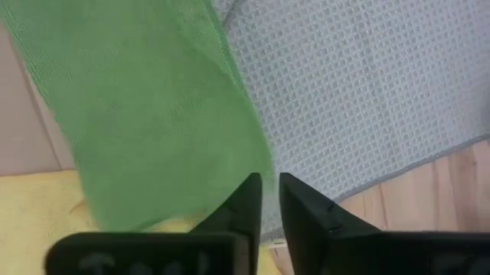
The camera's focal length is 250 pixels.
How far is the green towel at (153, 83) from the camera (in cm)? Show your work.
Actual size ≈ 14.9 cm
Endpoints: (60, 126), (228, 49)
Size in pixels = sqrt((228 - 60)^2 + (126 - 49)^2) = 185 px
Distance = focal length * actual size / size in pixels = 250 * 14.9 / 185 = 20.1 cm
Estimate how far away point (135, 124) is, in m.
0.205
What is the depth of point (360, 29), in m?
0.222
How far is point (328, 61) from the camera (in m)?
0.221
